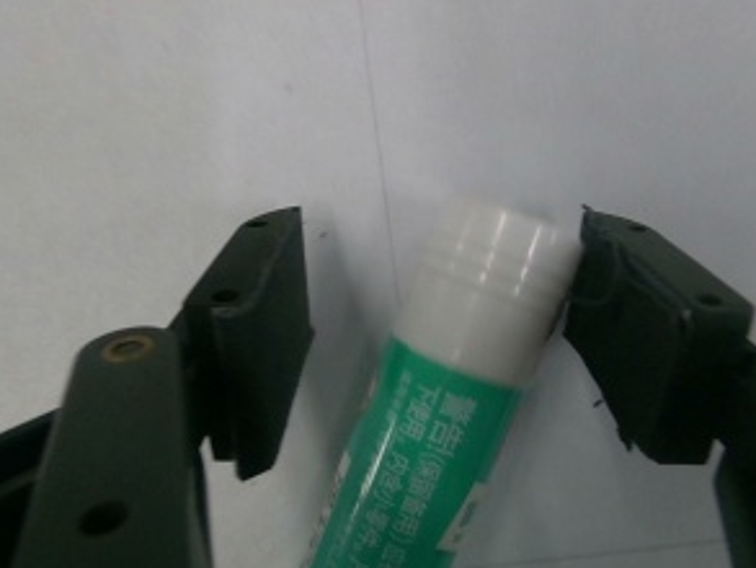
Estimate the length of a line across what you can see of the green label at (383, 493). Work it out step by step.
True size ~ 2.2 cm
Opposite edges: (339, 475), (466, 526)
Size in the image = sqrt((466 - 339)**2 + (526 - 475)**2) = 137 px
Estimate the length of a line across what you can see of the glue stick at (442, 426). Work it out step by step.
True size ~ 2.2 cm
Opposite edges: (370, 397), (497, 449)
Size in the image = sqrt((497 - 370)**2 + (449 - 397)**2) = 137 px
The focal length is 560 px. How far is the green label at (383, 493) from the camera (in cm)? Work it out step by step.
Depth = focal length * true size / size in the image = 560 * 2.2 / 137 = 9.0 cm
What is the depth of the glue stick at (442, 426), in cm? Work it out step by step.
Depth = focal length * true size / size in the image = 560 * 2.2 / 137 = 9.0 cm
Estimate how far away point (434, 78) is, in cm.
10.7
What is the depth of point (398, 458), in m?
0.09
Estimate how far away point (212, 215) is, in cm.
11.1
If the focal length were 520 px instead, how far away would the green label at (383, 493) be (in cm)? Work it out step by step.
Depth = focal length * true size / size in the image = 520 * 2.2 / 137 = 8.4 cm
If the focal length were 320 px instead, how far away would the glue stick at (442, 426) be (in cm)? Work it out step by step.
Depth = focal length * true size / size in the image = 320 * 2.2 / 137 = 5.1 cm
